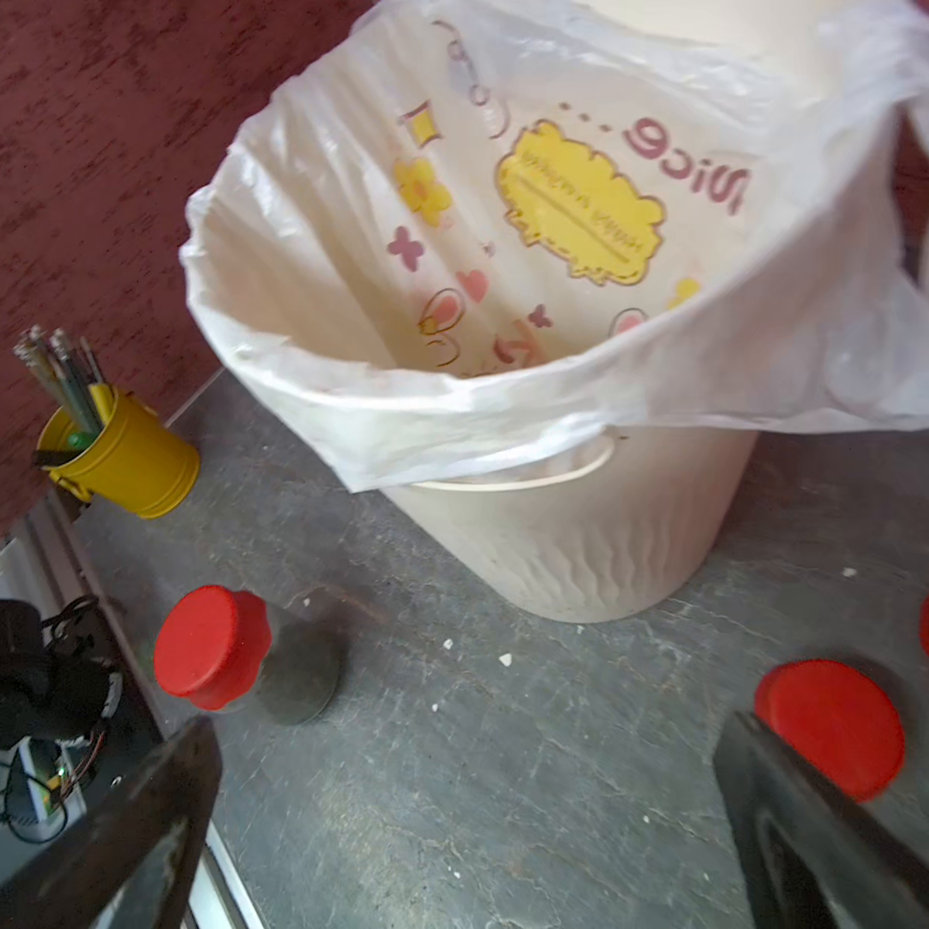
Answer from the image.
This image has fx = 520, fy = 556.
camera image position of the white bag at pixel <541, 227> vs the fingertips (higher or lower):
higher
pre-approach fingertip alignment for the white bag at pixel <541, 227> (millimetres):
47 right, then 61 up
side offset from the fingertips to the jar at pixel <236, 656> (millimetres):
142 left
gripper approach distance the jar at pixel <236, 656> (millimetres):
173
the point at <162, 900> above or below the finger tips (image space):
below
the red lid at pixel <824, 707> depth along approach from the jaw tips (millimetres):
144
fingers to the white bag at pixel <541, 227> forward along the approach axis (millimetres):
292
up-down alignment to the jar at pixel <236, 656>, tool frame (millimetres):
160 down
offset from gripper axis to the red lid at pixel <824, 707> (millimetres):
204 right, then 164 down
